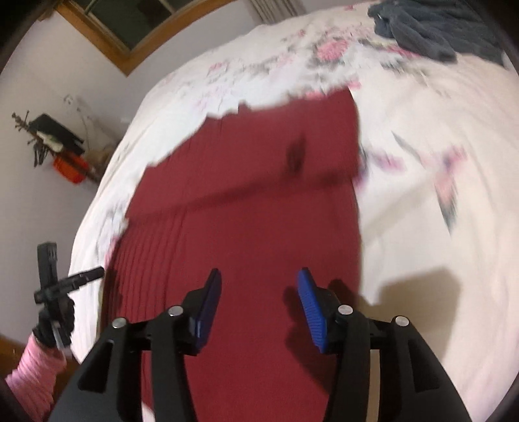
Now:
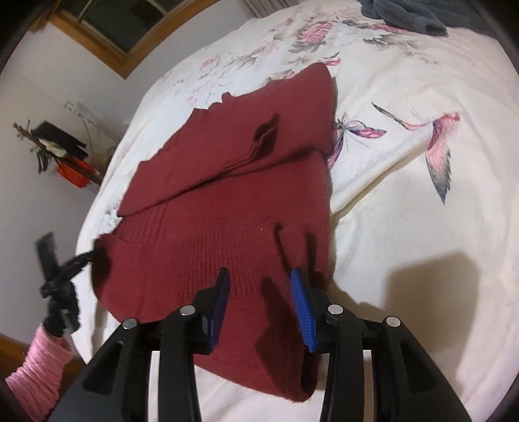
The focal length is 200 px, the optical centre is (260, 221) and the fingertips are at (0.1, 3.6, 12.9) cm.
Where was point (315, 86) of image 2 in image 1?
[341, 110]
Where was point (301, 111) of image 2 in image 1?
[328, 133]
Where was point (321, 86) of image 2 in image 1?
[346, 111]
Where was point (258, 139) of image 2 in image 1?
[289, 157]
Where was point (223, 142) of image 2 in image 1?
[247, 154]
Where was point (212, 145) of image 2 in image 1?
[236, 157]
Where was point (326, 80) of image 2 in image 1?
[351, 105]
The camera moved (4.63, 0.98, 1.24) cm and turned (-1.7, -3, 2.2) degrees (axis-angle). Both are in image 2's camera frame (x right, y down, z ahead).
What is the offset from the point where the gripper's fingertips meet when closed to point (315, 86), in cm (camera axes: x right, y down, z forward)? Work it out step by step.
Same point in image 1: (341, 110)
Lens distortion: too large to triangulate
Estimated depth ~ 21.0 cm
Right of the camera ~ 7.3 cm
Down from the camera ~ -17.7 cm
From the fingertips = (right, down, depth) - fingertips = (7.3, -17.7, 21.0) - (0.1, 3.6, 12.9) = (7.2, -21.3, 8.1) cm
Between the fingers? no
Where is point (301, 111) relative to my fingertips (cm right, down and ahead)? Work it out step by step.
Same point in image 1: (328, 133)
Lens distortion: too large to triangulate
Estimated depth ~ 21.2 cm
Right of the camera ~ 5.1 cm
Down from the camera ~ -13.3 cm
From the fingertips = (right, down, depth) - fingertips = (5.1, -13.3, 21.2) - (0.1, 3.6, 12.9) = (5.0, -16.9, 8.3) cm
Between the fingers? no
